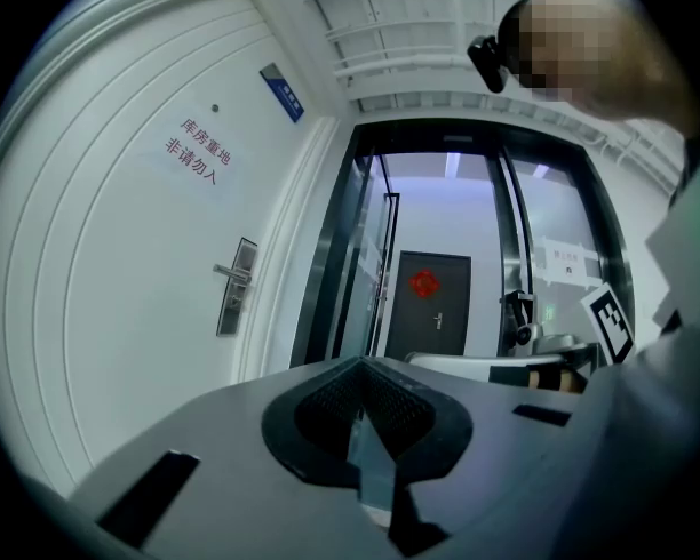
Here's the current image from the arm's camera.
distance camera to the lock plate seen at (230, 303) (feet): 1.6
